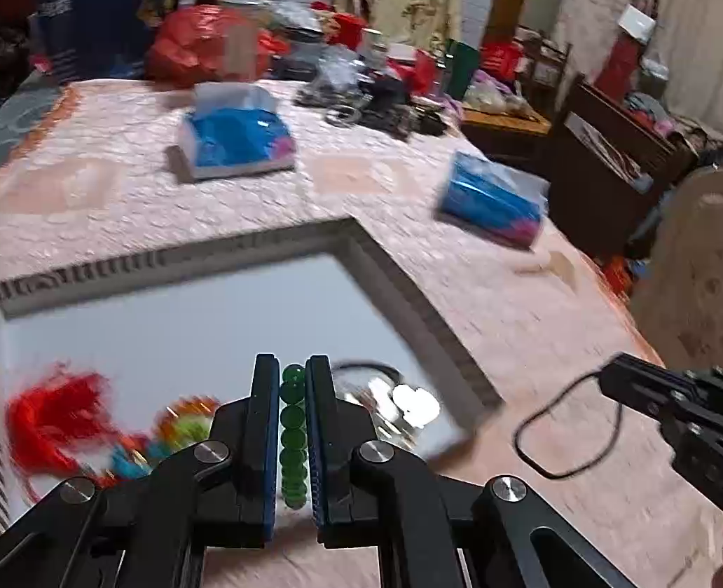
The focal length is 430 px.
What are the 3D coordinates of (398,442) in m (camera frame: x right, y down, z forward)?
(0.028, 0.103, 0.288)

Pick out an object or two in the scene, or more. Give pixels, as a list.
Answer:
- green bead bracelet [292, 440]

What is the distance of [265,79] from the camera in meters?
0.736

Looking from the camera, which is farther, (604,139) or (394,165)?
(604,139)

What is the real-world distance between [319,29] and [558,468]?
2.782ft

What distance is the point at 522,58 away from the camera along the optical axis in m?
2.937

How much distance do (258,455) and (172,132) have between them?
0.564 metres

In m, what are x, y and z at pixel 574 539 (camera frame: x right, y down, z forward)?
(0.036, 0.040, 0.056)

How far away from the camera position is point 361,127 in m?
0.664

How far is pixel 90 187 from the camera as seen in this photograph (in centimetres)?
39.9

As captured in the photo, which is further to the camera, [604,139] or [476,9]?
[476,9]

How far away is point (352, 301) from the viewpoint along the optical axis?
1.235 feet

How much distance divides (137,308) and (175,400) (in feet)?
0.298

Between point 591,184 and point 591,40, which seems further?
point 591,40

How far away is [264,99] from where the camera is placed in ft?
1.559

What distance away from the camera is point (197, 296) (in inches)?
13.17

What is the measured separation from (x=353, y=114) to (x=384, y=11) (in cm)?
240.3

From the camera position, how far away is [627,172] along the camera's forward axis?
828 mm
